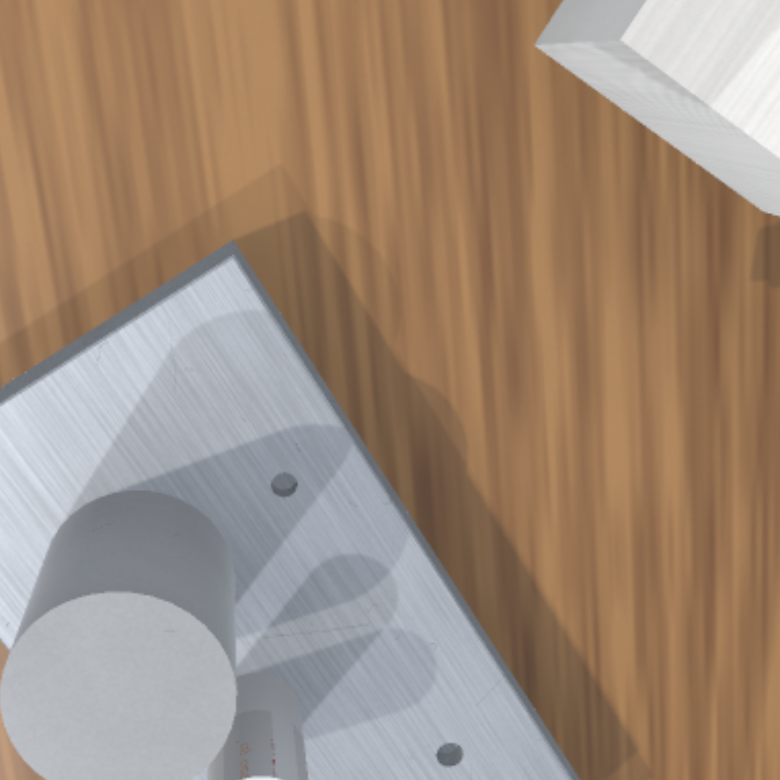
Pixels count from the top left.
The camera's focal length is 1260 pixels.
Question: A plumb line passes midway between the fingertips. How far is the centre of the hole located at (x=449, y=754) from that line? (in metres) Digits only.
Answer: 0.073

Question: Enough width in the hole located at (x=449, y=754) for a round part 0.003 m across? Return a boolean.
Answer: true

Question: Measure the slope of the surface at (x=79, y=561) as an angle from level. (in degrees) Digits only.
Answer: 90

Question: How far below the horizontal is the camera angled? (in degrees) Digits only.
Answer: 74

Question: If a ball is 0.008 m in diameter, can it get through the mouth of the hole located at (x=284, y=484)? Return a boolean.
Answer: false

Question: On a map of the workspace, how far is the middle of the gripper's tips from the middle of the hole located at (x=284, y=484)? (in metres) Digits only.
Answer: 0.003

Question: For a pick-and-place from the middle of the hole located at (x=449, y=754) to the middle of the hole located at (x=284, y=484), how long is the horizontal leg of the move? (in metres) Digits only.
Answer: 0.071

